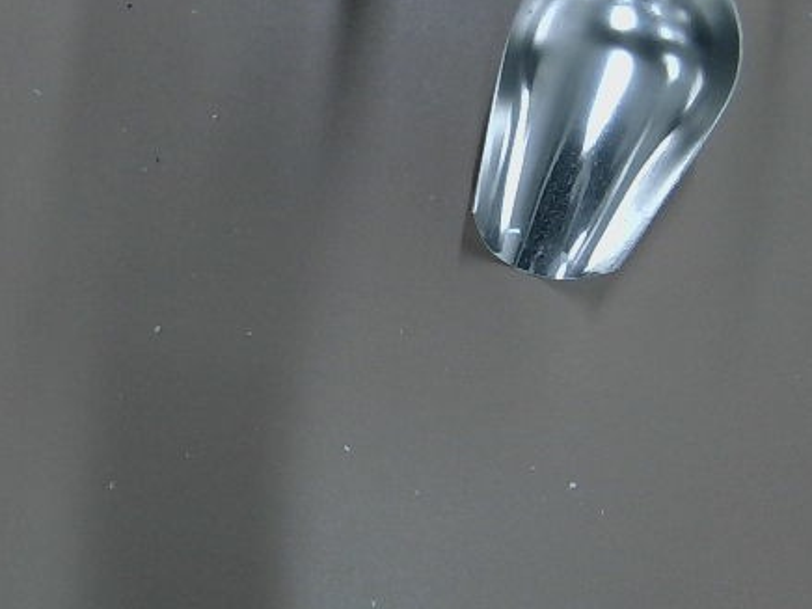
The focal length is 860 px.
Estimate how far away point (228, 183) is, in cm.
40.7
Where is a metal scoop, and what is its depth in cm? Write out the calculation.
Pixel: (621, 54)
Endpoints: (518, 10), (739, 65)
Apparent size = sqrt((739 - 518)^2 + (65 - 10)^2) = 228 px
Real size: about 9.9 cm
Distance = focal length * real size / apparent size = 860 * 9.9 / 228 = 37.3 cm
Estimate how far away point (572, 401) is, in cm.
39.5
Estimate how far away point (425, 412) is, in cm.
39.6
